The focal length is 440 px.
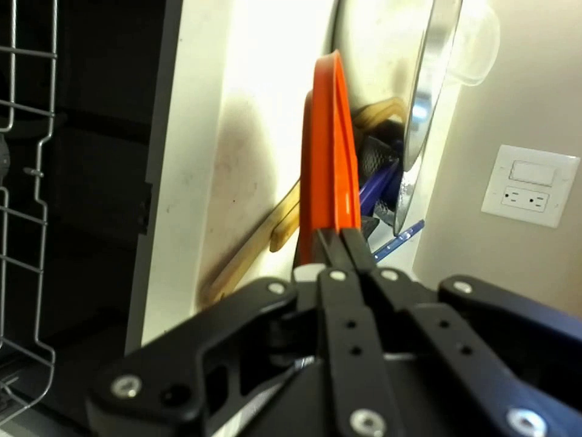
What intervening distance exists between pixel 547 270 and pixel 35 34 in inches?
32.56

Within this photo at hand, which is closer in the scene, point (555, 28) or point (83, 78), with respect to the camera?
point (555, 28)

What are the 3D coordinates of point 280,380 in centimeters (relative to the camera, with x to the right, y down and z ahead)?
(-0.3, 4.4, 12.2)

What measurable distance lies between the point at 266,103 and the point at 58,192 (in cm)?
95.2

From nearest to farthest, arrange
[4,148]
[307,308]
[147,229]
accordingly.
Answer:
[307,308] → [147,229] → [4,148]

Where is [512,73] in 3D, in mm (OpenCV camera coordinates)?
(361, -238, 756)

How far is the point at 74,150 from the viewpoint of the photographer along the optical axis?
41.69 inches

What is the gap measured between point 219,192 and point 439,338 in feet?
0.737

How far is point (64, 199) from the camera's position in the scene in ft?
3.574

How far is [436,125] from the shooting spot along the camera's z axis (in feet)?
2.531

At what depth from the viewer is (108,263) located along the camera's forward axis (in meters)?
0.904

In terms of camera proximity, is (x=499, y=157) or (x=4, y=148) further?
(x=499, y=157)

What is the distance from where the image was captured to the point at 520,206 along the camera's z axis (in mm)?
777

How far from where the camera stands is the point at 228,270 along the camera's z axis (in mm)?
335

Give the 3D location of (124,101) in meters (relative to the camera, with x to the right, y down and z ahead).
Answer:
(-0.383, -0.269, 0.998)

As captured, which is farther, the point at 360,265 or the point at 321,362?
the point at 360,265

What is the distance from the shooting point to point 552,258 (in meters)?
0.774

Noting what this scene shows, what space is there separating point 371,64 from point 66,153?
0.908 m

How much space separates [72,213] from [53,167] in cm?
12.6

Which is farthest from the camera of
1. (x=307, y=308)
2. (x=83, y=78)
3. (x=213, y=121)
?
(x=83, y=78)

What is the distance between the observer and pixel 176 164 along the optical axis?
11.62 inches

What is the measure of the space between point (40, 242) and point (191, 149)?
0.881 ft

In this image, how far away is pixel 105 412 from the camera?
0.077 metres
